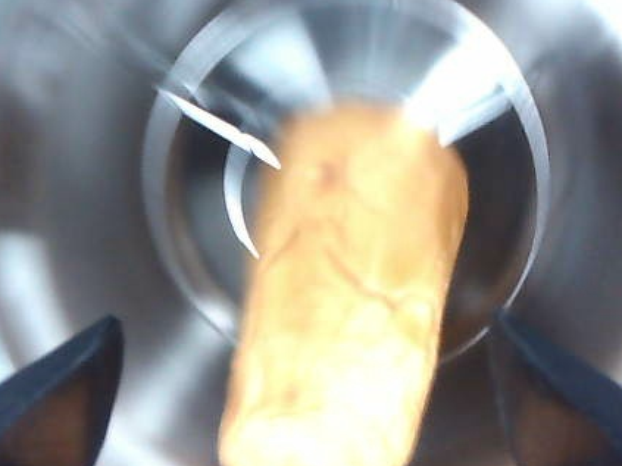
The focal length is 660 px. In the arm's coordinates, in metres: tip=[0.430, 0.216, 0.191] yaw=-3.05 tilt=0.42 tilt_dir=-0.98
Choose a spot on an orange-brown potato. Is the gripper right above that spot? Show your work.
Orange-brown potato: pixel (344, 313)
Spot straight below the gripper: (327, 314)
Error right in the image ≈ 0.003 m
Error up in the image ≈ 0.001 m
Image right, in the arm's axes = (cos(yaw), sin(yaw)) = (cos(-3.05), sin(-3.05)) = (-0.996, -0.091)
Image up, in the arm's axes = (-sin(yaw), cos(yaw)) = (0.091, -0.996)
Move = error right × image right + error up × image up = 0.003 × (-0.996, -0.091) + 0.001 × (0.091, -0.996) = (-0.003, -0.001) m
Target = tip + move = (0.430, 0.216) + (-0.003, -0.001) = (0.427, 0.215) m
Distance to move = √((-0.003)² + (-0.001)²) = 0.003 m
Lined up (within 0.02 m)? 0.003 < 0.02, so yes
